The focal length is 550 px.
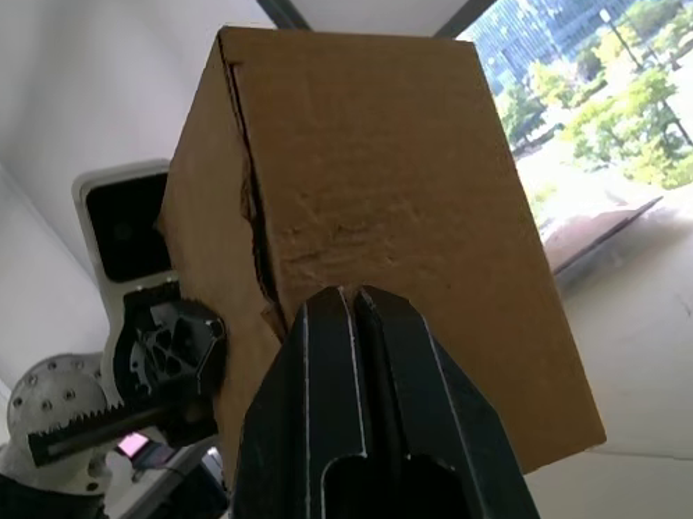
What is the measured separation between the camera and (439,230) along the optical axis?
4.71 inches

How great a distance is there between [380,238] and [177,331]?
0.087 meters

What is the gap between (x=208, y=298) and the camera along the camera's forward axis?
157mm

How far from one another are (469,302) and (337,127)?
0.046 m

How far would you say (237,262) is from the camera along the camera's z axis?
12.2cm

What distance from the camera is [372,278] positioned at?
0.357 ft

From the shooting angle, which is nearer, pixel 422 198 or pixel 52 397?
pixel 422 198

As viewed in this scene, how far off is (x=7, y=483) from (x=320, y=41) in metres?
0.247

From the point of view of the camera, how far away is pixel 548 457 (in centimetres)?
11.6

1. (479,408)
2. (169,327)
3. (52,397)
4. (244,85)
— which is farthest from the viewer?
(52,397)

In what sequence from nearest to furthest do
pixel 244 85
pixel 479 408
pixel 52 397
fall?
1. pixel 479 408
2. pixel 244 85
3. pixel 52 397

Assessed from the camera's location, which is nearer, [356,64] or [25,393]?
[356,64]

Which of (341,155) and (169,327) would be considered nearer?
(341,155)

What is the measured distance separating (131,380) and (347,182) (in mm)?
129

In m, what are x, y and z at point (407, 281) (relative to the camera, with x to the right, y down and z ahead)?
(0.012, 0.005, 0.112)

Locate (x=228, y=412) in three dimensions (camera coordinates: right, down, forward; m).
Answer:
(-0.033, 0.043, 0.153)

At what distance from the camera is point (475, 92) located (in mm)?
134

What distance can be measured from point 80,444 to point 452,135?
0.144 meters

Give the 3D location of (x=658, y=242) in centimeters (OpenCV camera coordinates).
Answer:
(30.7, -1.6, 55.8)

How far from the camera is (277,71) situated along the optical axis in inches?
4.44

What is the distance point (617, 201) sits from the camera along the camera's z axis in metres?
0.614

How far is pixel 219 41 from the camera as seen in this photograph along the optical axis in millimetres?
111

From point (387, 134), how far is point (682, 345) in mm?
363
